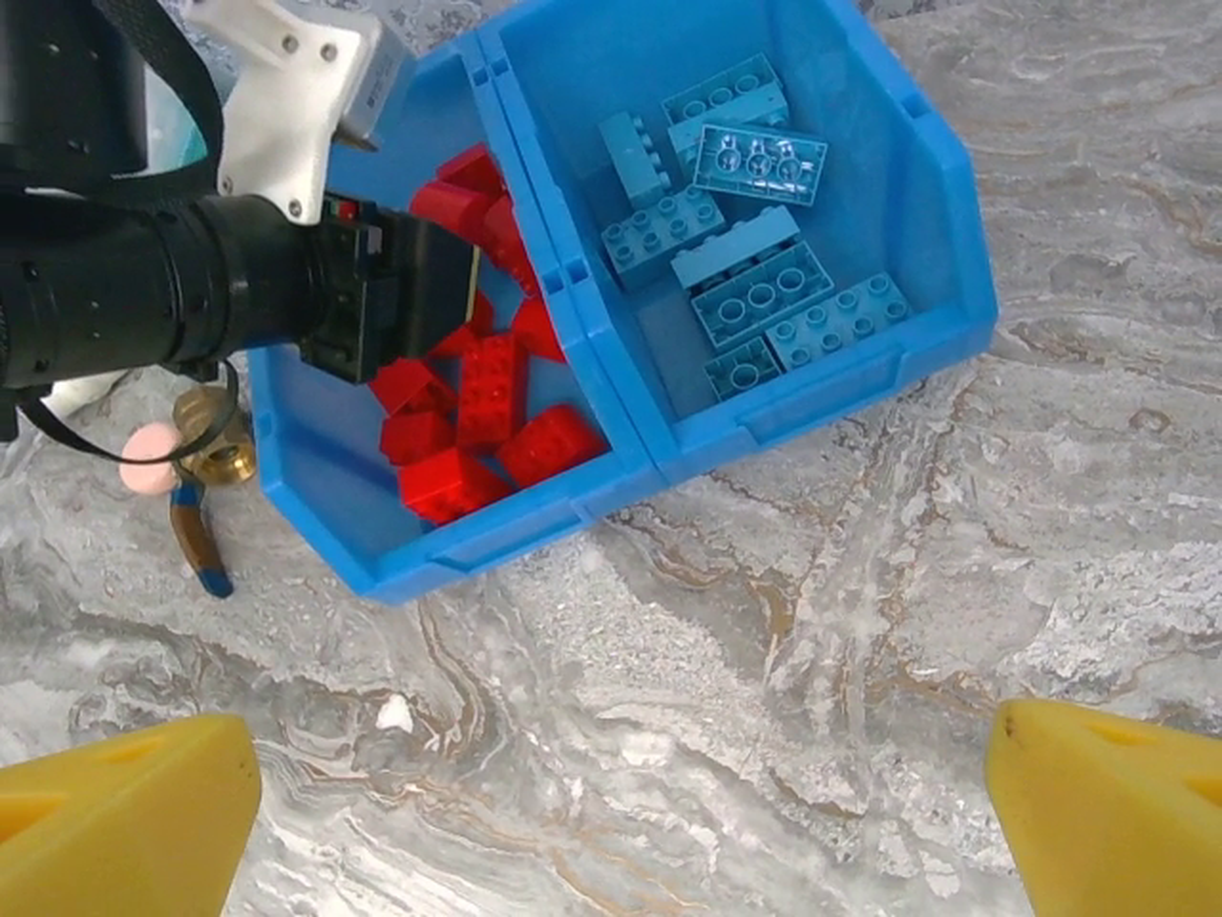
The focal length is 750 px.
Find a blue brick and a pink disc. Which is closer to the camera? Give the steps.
Blue brick: pixel (871, 306), depth ≈ 35.2 cm
Pink disc: pixel (159, 434), depth ≈ 47.7 cm
Comparison: 35.2 < 47.7
Answer: blue brick
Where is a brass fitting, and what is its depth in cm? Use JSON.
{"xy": [226, 463], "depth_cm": 45.4}
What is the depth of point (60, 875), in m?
0.062
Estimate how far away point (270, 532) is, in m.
0.446
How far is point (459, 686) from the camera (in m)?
0.373
